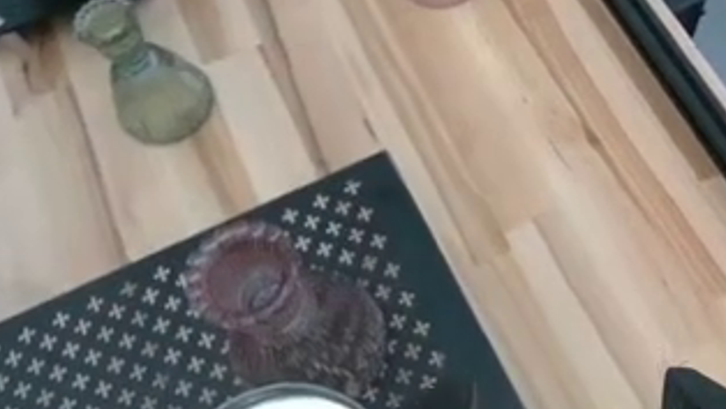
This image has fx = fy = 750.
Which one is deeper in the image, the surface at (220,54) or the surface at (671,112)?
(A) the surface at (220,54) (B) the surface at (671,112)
(A)
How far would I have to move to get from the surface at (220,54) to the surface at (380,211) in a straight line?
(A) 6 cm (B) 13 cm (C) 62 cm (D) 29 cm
(D)
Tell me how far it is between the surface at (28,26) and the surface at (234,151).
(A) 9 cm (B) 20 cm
(B)
